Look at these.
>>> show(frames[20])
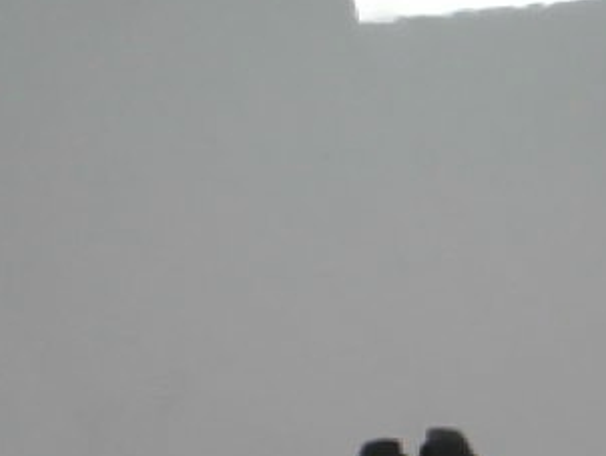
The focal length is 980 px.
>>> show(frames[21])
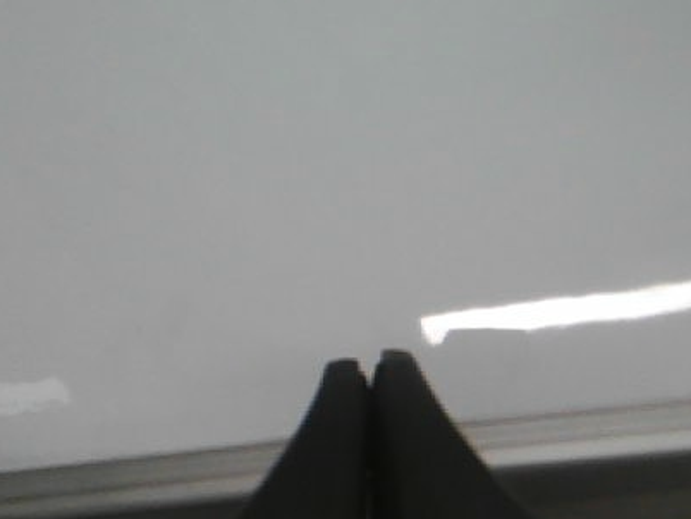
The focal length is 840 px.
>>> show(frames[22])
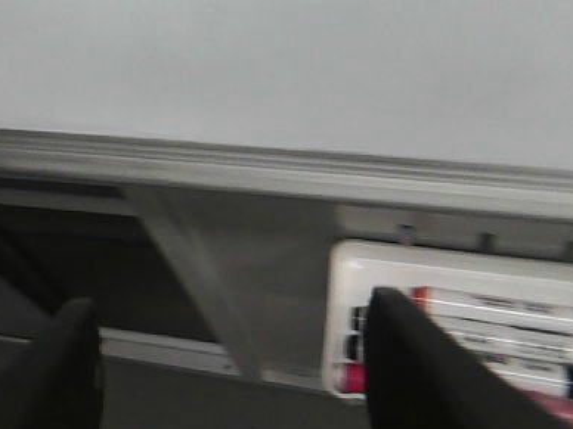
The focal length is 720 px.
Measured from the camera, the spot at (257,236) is 0.412m away.
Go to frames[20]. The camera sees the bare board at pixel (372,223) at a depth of 0.325m.
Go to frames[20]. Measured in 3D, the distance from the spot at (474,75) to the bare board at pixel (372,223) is 0.062m.
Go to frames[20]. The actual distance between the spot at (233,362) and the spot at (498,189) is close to 0.103m.
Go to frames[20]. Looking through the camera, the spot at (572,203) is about 0.312m away.
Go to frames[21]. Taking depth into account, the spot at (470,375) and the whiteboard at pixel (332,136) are 0.105m apart.
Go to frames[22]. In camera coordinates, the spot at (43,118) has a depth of 0.287m.
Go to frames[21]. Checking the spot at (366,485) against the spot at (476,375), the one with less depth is the spot at (366,485).
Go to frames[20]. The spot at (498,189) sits 0.319m from the camera.
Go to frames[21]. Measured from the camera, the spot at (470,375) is 0.313m away.
